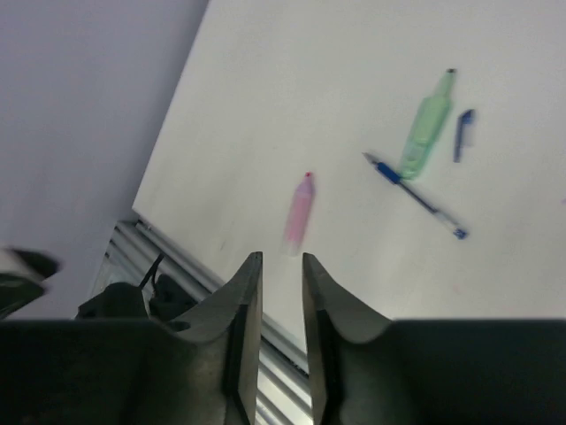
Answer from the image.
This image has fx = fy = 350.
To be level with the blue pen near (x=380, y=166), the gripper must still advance 0.20 meters.
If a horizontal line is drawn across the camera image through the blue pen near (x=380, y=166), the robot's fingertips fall below it.
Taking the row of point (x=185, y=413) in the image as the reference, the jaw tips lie above it.
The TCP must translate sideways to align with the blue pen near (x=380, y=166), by 0.10 meters right.
